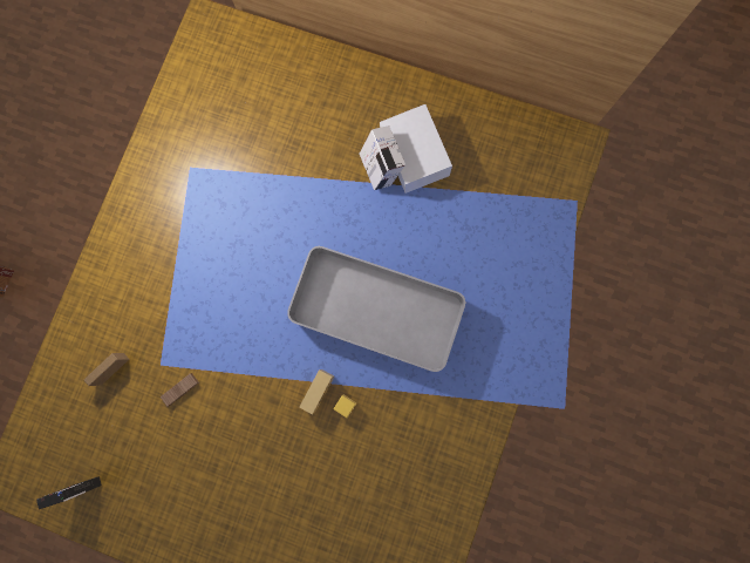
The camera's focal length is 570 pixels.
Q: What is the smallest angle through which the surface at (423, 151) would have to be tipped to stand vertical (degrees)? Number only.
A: 90
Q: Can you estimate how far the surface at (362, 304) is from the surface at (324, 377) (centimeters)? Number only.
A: 13
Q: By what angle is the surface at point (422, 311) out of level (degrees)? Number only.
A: 0
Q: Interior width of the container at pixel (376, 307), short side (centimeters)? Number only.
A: 12
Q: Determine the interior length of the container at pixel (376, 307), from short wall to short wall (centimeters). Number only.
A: 25
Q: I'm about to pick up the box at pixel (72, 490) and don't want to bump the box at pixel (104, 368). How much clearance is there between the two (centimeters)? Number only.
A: 14
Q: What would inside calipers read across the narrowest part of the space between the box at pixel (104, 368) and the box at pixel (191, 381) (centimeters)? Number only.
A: 8
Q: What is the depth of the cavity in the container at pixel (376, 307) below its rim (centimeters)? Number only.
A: 5
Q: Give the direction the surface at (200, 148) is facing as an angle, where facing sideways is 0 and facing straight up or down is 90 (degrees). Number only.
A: 90
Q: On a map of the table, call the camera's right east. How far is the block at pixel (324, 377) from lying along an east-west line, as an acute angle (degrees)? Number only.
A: 62
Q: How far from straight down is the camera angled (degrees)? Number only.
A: 8
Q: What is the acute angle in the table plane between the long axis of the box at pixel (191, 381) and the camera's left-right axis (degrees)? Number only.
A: 38
